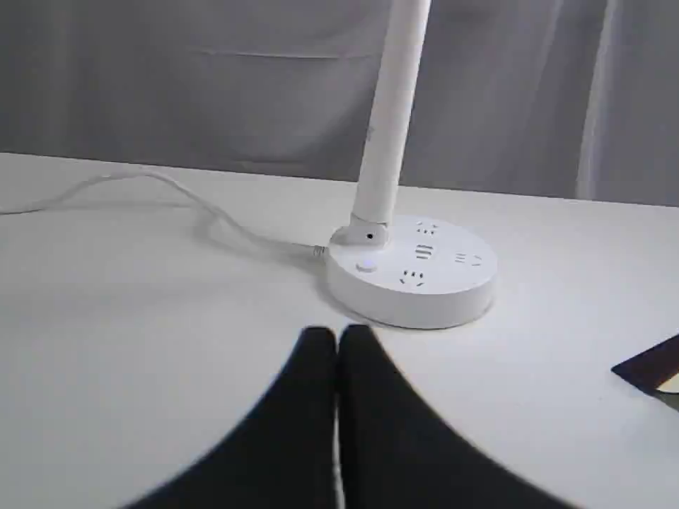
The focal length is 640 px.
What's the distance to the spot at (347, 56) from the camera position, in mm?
1452 mm.
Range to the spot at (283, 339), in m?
0.470 m.
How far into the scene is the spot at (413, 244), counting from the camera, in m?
0.549 m.
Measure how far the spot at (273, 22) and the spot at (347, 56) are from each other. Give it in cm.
18.7 cm.
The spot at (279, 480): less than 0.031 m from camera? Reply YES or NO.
NO.
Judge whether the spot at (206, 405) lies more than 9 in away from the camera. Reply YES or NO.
YES.
